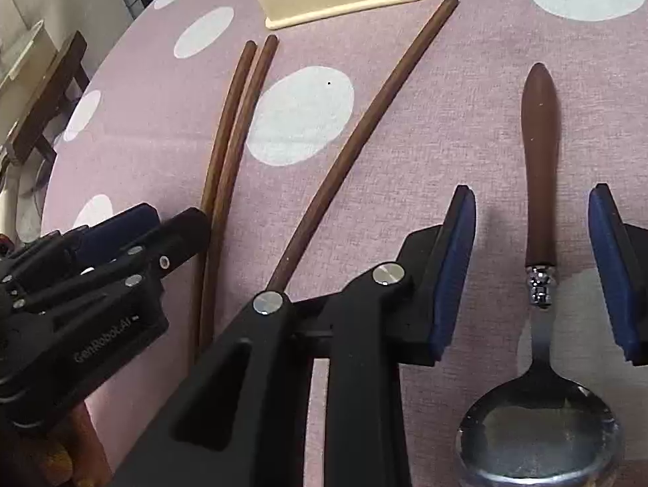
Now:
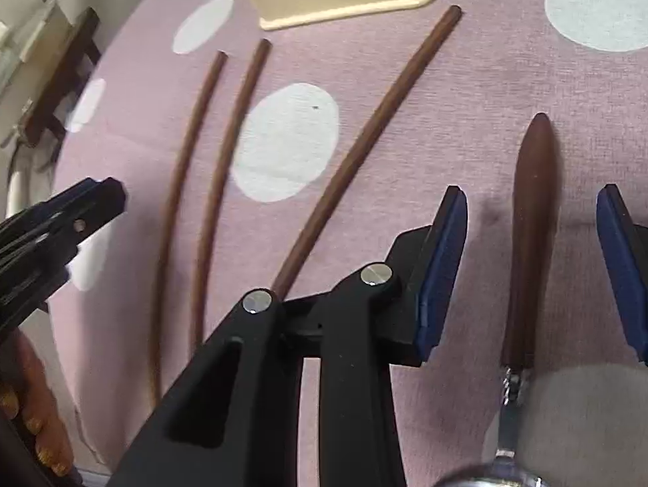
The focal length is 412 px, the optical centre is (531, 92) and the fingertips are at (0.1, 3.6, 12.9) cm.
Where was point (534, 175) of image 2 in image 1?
[539, 104]
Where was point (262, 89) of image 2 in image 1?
[273, 75]
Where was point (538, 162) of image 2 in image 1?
[541, 93]
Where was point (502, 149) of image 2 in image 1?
[506, 97]
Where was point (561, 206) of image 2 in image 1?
[563, 136]
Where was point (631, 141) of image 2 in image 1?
[616, 83]
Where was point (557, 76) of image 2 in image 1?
[547, 41]
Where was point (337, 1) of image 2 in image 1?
out of view
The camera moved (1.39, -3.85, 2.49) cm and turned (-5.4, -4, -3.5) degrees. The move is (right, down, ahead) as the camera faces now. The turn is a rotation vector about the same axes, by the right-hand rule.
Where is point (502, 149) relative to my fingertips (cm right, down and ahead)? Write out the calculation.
Match in image 1: (506, 97)
Lens distortion: small
Without the rotation = (506, 97) rotated by (5.4, 4, 3.5) degrees = (536, 57)
Parallax in y = 57 - 149 = -92 px
Pixels from centre = 57 - 92 = -35 px
Depth = (focal length · move down - pixels from centre · move ahead) / parallax = (412 · (-3.85) - (-35) · 2.49) / (-92) = (-1586.2 - (-87.15)) / (-92) = -1499.05 / (-92) = 16.3 cm
Right of the camera = (x - centre x) · depth / focal length = (502 - 531) · 16.3 / 412 = -1.1 cm
Down from the camera = (y - centre y) · depth / focal length = (149 - 92) · 16.3 / 412 = 2.3 cm
Offset = (right, down, depth) - fingertips = (-1.1, 2.3, 16.3) - (0.1, 3.6, 12.9) = (-1.2, -1.3, 3.4) cm
Between the fingers? no
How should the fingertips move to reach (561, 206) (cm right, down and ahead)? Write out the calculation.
Match in image 1: (563, 136)
Lens distortion: small
Without the rotation = (563, 136) rotated by (5.4, 4, 3.5) degrees = (590, 100)
Parallax in y = 100 - 206 = -106 px
Pixels from centre = 100 - 92 = 8 px
Depth = (focal length · move down - pixels from centre · move ahead) / parallax = (412 · (-3.85) - 8 · 2.49) / (-106) = (-1586.2 - 19.92) / (-106) = -1606.12 / (-106) = 15.2 cm
Right of the camera = (x - centre x) · depth / focal length = (561 - 531) · 15.2 / 412 = 1.1 cm
Down from the camera = (y - centre y) · depth / focal length = (206 - 92) · 15.2 / 412 = 4.2 cm
Offset = (right, down, depth) - fingertips = (1.1, 4.2, 15.2) - (0.1, 3.6, 12.9) = (1.0, 0.6, 2.3) cm
Between the fingers? no
